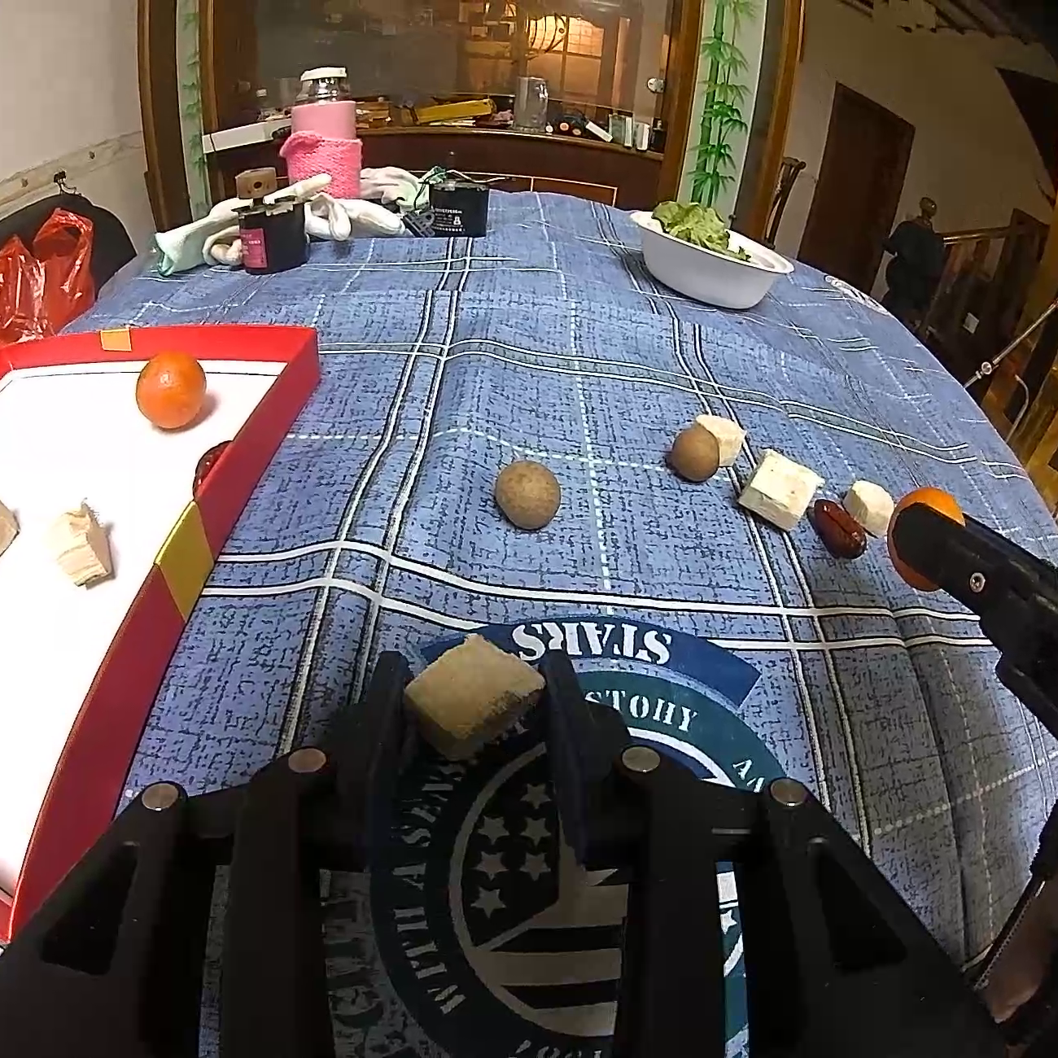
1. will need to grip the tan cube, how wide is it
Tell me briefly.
2.5 cm, roughly.
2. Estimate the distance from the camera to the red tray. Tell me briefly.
13.7 cm, roughly.
